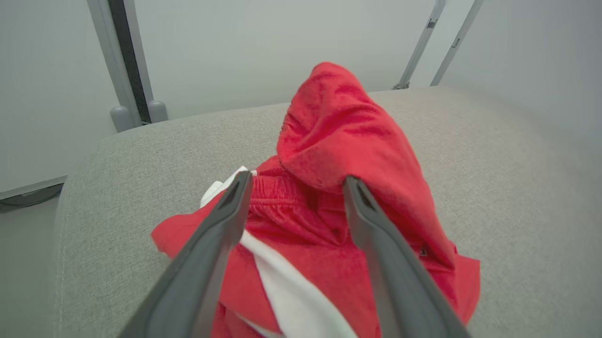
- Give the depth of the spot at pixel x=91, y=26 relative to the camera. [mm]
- The depth is 419 millimeters.
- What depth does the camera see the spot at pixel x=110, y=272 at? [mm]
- 180 millimeters or so.
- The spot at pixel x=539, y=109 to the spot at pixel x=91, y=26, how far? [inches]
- Best guess: 49 inches.
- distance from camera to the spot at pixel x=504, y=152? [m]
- Close to 0.41 meters.
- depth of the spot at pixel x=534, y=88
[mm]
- It's 727 millimeters away.
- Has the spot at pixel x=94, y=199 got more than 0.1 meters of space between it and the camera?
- yes
